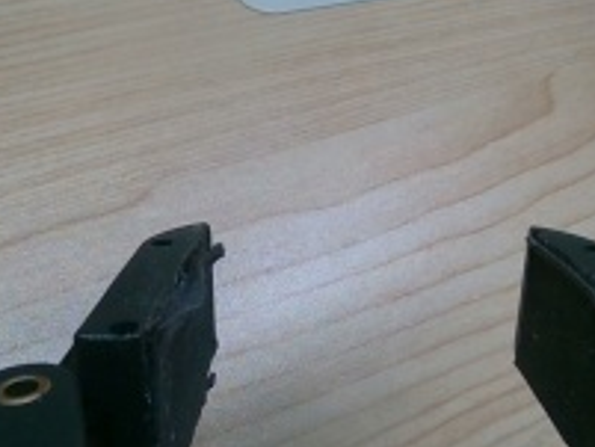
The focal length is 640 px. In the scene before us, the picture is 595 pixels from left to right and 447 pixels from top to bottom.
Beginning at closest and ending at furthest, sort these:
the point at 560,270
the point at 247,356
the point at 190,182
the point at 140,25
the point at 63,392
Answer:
1. the point at 63,392
2. the point at 560,270
3. the point at 247,356
4. the point at 190,182
5. the point at 140,25

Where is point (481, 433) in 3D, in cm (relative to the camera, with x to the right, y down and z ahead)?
(3.8, 4.4, 13.3)

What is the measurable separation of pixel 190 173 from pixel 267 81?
0.126ft

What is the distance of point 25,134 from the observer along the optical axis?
5.79 inches

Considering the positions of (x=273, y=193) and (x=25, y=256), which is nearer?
(x=25, y=256)

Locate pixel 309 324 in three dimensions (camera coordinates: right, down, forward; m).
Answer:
(0.003, 0.022, 0.138)

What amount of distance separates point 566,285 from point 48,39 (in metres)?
0.14

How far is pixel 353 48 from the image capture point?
0.622 ft

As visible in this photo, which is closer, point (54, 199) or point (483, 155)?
point (54, 199)

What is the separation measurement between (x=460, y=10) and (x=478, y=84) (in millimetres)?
34

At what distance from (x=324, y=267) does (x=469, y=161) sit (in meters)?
0.06

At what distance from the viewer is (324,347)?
13.5cm

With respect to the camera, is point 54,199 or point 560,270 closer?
point 560,270

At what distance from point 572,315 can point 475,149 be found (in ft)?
0.32

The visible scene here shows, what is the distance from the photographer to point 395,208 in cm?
16.0

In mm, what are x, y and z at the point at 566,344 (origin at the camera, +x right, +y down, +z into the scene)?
(37, 17, 86)

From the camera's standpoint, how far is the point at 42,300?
5.00 inches

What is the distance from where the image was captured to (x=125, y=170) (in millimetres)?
148

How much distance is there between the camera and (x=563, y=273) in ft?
0.29

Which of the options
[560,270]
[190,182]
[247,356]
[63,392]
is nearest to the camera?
[63,392]

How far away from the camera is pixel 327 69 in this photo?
0.598ft

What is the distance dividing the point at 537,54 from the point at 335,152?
0.09 metres

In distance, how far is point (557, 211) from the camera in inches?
6.78
